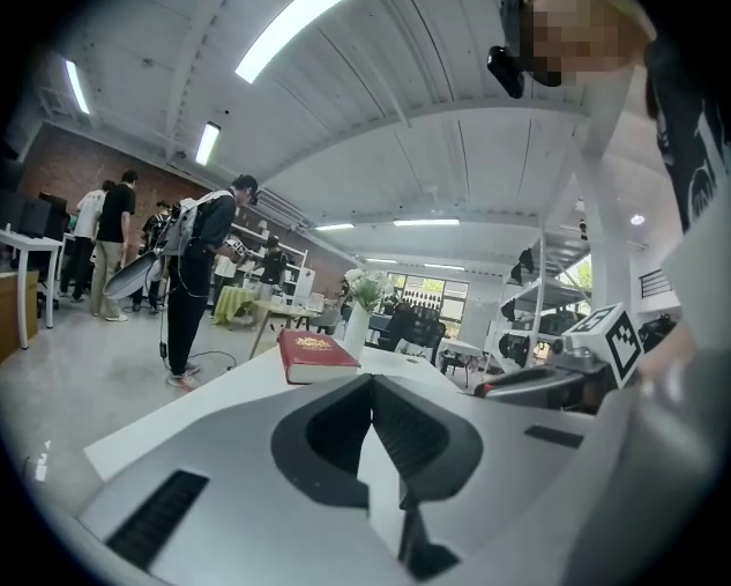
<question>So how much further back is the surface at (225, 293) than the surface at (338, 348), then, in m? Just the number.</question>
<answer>1.79</answer>
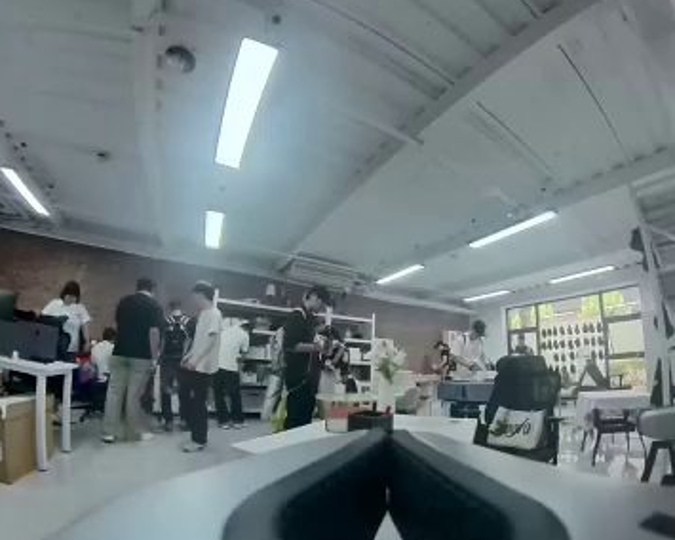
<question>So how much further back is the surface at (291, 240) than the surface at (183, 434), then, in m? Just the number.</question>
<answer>1.75</answer>
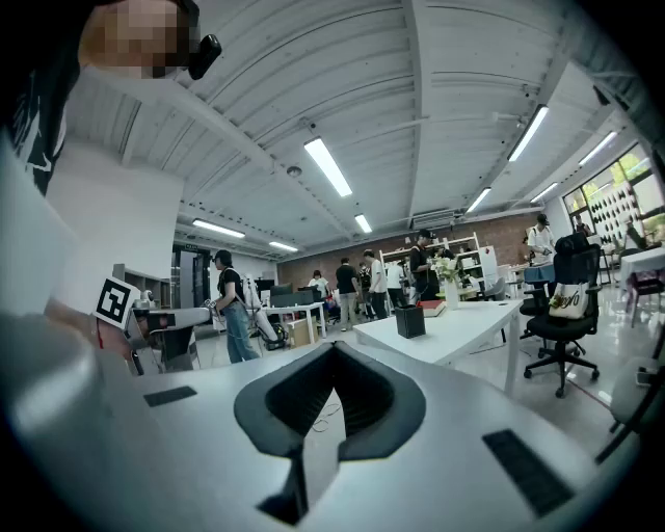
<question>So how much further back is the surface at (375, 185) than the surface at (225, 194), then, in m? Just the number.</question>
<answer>0.48</answer>
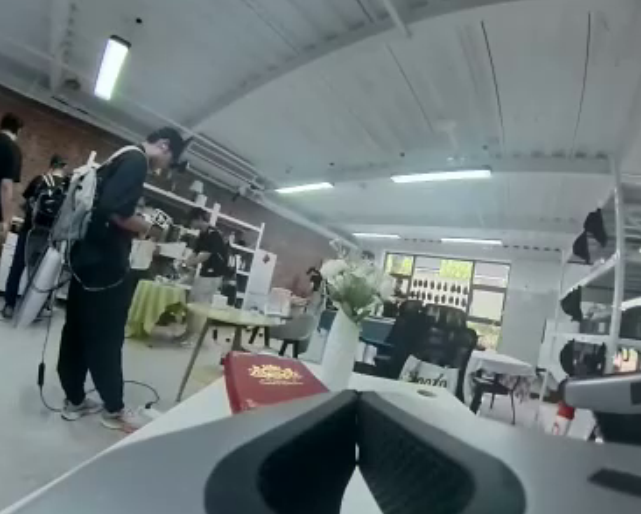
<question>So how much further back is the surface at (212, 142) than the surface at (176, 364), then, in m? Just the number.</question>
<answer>1.38</answer>
